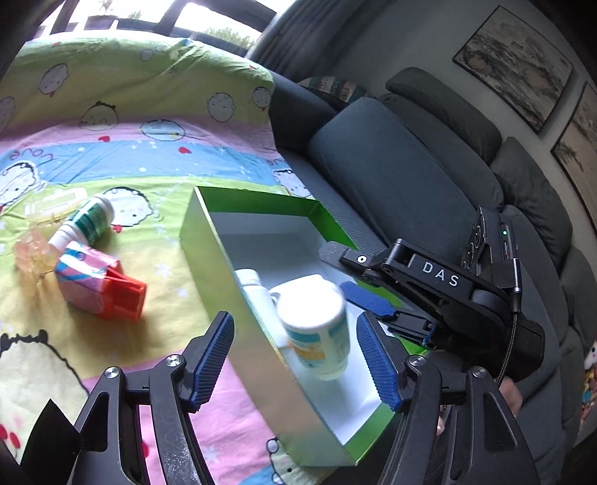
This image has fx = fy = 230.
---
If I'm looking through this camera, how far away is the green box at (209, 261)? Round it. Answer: approx. 19cm
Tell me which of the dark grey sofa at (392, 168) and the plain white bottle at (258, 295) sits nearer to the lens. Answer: the plain white bottle
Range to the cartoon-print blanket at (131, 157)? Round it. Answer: approx. 27cm
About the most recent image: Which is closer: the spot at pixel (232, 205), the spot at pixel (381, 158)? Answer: the spot at pixel (232, 205)
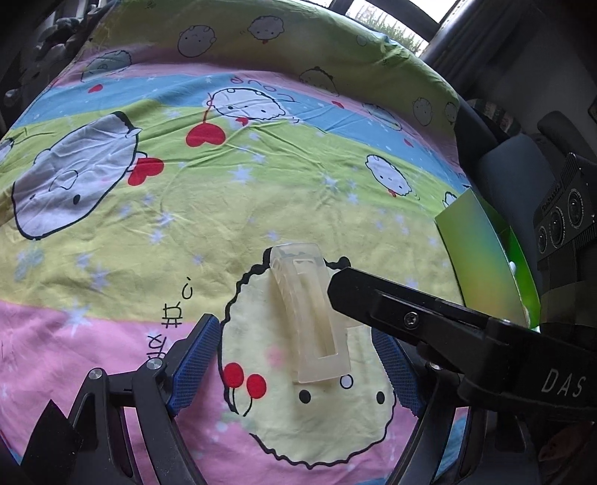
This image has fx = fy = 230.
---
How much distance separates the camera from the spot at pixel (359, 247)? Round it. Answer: approx. 20cm
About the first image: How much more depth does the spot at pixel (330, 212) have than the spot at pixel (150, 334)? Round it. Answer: approx. 41cm
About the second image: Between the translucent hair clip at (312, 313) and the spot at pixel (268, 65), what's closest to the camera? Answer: the translucent hair clip at (312, 313)
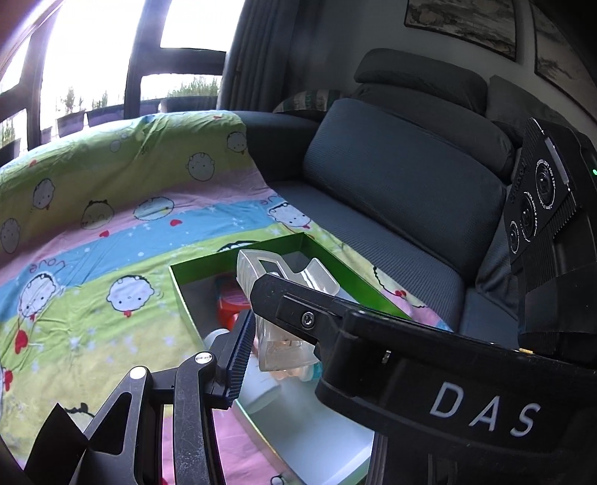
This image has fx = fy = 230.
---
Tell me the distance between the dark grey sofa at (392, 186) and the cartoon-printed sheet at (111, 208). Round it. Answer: approx. 75cm
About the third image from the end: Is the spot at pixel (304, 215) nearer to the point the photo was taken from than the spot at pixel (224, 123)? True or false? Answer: true
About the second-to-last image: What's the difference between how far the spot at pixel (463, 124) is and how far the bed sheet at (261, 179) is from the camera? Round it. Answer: approx. 32cm
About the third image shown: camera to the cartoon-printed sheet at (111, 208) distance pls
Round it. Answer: approx. 41cm
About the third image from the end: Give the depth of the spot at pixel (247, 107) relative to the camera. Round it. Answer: approx. 51cm
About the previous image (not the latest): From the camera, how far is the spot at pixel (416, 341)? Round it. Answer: approx. 7cm
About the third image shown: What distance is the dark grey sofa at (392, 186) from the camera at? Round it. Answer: approx. 60cm
